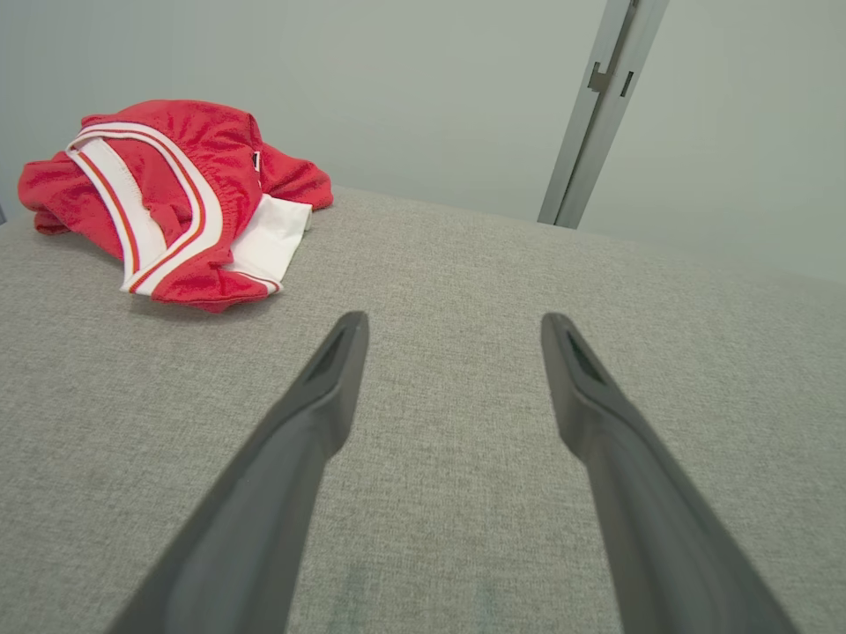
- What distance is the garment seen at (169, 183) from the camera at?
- 28.9 cm.
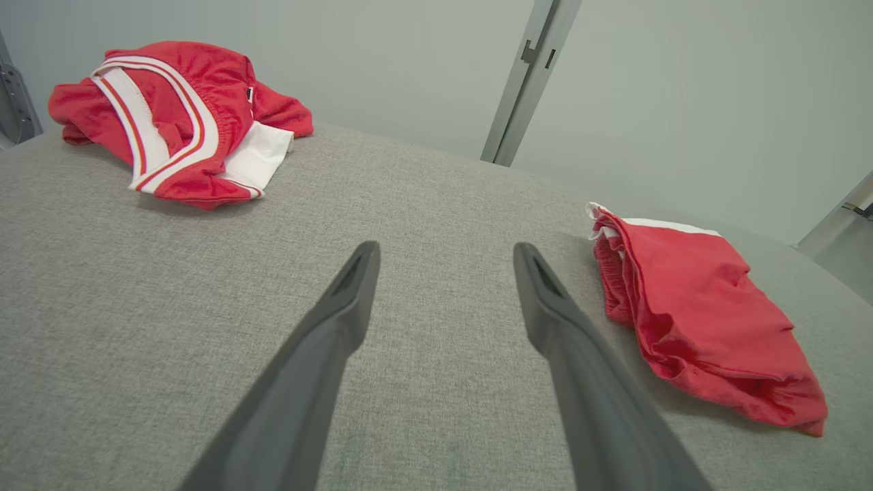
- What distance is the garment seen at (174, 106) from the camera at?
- 27.2 cm.
